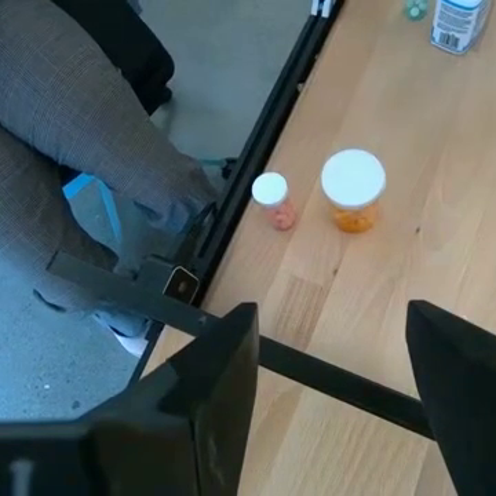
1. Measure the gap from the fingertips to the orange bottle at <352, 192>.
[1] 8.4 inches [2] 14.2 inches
[1] 8.4 inches
